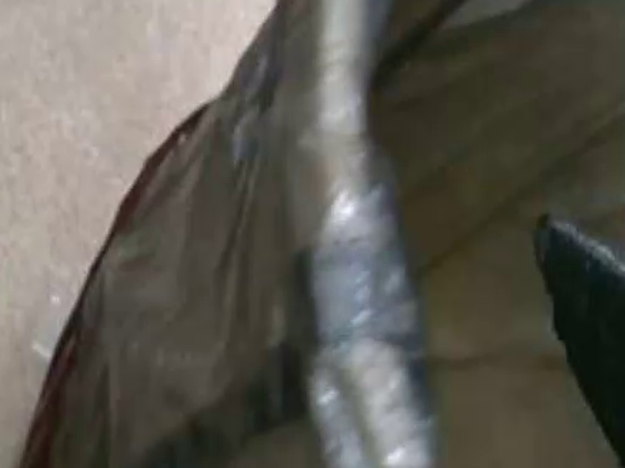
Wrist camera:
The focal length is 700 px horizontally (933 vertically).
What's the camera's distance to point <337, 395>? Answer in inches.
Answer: About 3.3 in.
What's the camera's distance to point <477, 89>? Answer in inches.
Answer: About 10.2 in.
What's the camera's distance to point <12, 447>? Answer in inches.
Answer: About 11.4 in.
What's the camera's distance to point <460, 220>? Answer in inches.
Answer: About 11.6 in.
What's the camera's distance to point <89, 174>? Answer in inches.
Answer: About 14.7 in.
